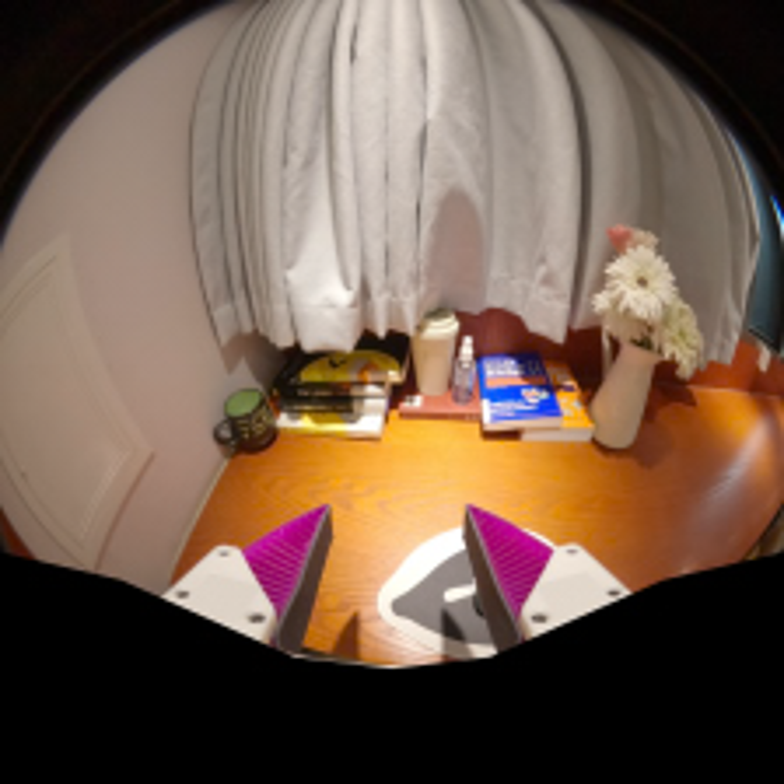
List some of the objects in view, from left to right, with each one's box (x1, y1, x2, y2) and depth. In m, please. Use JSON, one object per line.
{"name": "dark green mug", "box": [214, 388, 276, 452], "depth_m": 0.507}
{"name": "red book", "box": [399, 382, 480, 424], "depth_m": 0.589}
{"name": "beige travel cup", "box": [413, 308, 458, 396], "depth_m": 0.512}
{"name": "clear spray bottle", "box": [452, 336, 476, 402], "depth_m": 0.541}
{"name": "blue book", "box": [476, 354, 564, 430], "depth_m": 0.554}
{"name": "orange and white book", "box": [522, 360, 595, 441], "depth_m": 0.487}
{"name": "white flower vase", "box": [588, 343, 662, 448], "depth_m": 0.442}
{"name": "pink flower", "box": [606, 224, 634, 256], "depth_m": 0.302}

